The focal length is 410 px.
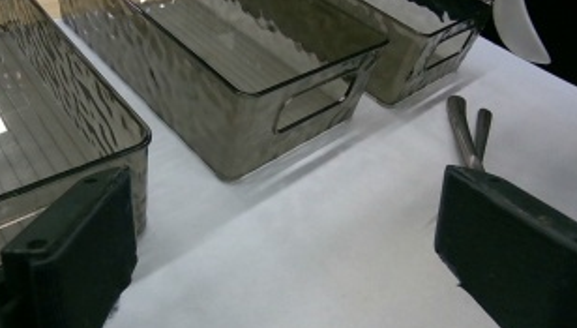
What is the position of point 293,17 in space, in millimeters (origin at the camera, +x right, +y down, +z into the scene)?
(4, -133, 370)

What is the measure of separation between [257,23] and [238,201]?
21.3 cm

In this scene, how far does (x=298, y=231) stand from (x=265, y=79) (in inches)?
6.50

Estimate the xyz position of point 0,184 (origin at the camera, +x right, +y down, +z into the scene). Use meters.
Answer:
(-0.173, 0.012, 0.230)

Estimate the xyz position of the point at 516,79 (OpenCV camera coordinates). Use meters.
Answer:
(0.263, -0.098, 0.493)

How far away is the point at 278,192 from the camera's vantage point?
285mm

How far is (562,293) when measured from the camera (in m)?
0.069

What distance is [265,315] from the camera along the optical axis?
8.67 inches

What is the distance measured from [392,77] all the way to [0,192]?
0.316 metres

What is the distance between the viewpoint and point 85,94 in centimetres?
23.4

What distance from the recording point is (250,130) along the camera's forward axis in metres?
0.249

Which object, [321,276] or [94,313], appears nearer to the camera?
[94,313]

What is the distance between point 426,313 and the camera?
246mm

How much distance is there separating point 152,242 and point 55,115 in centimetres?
12.8

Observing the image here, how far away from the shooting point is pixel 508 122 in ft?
1.385

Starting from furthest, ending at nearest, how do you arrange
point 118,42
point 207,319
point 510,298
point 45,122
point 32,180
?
1. point 118,42
2. point 45,122
3. point 32,180
4. point 207,319
5. point 510,298

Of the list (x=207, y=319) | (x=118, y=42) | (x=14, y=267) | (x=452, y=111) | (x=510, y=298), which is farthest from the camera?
(x=452, y=111)

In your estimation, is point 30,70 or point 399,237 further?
point 30,70

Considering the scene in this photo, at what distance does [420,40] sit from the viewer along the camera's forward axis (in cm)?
34.2

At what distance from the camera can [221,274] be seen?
231mm

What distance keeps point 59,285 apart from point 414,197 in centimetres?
28.5

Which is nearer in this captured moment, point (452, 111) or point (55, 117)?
point (55, 117)

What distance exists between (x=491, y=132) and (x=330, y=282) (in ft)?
0.824
